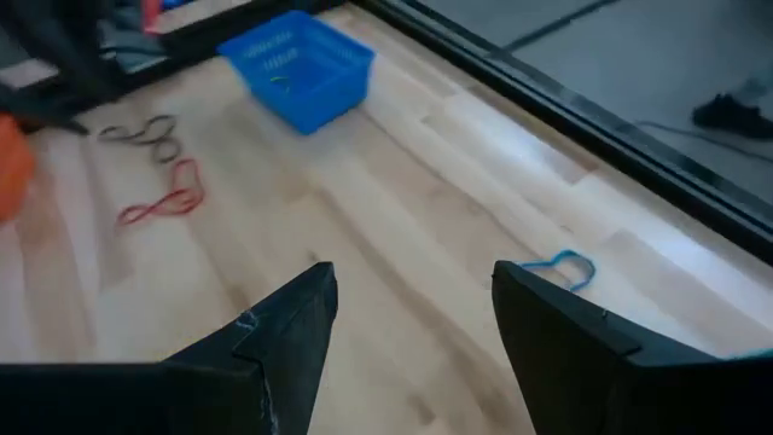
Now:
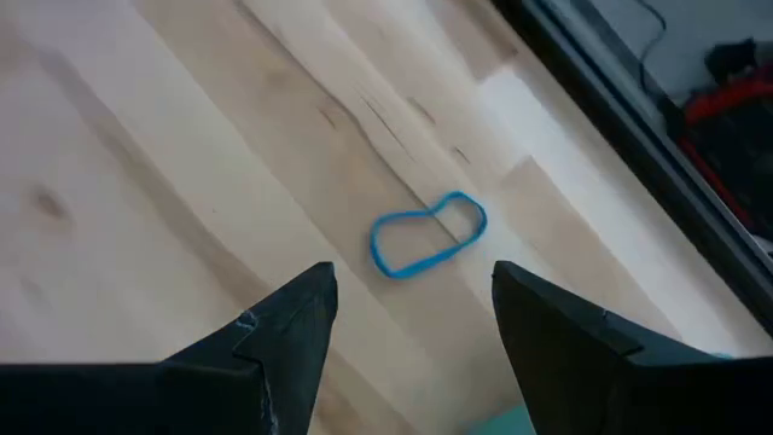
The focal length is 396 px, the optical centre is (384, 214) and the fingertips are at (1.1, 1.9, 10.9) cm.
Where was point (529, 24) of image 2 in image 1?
[604, 150]
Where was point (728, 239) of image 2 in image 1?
out of view
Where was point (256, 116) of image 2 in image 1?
[426, 212]
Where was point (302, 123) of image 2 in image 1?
[454, 215]
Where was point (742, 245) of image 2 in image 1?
out of view
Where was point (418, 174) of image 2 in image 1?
[536, 241]
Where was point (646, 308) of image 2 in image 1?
out of view
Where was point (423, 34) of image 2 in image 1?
[528, 162]
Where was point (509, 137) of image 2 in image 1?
[603, 216]
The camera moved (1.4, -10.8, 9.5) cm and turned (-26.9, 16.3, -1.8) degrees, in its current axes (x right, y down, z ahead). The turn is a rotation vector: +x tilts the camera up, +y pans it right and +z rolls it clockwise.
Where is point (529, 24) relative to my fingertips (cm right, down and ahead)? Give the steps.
Same point in image 1: (604, 150)
Lens distortion: small
Without the rotation = (604, 150) rotated by (26.9, -16.3, 1.8) degrees = (505, -46)
Parallax in y = -46 - 24 = -70 px
Pixels from centre = -46 - 214 = -260 px
Depth = (focal length · move down - pixels from centre · move ahead) / parallax = (396 · (-10.8) - (-260) · 9.5) / (-70) = (-4276.8 - (-2470)) / (-70) = -1806.8 / (-70) = 25.8 cm
Right of the camera = (x - centre x) · depth / focal length = (529 - 384) · 25.8 / 396 = 9.4 cm
Down from the camera = (y - centre y) · depth / focal length = (24 - 214) · 25.8 / 396 = -12.4 cm
Offset = (right, down, depth) - fingertips = (9.4, -12.4, 25.8) - (1.1, 1.9, 10.9) = (8.3, -14.3, 14.9) cm
Is that point where the fingertips would close? no
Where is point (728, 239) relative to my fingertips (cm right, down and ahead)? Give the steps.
Same point in image 1: out of view, so can't triangulate
Estimated depth ≈ 24.9 cm
Right of the camera ≈ 22.0 cm
Down from the camera ≈ 1.7 cm
Offset = (right, down, depth) - fingertips = (22.0, 1.7, 24.9) - (1.1, 1.9, 10.9) = (20.9, -0.2, 14.0) cm
Is that point where the fingertips would close? no
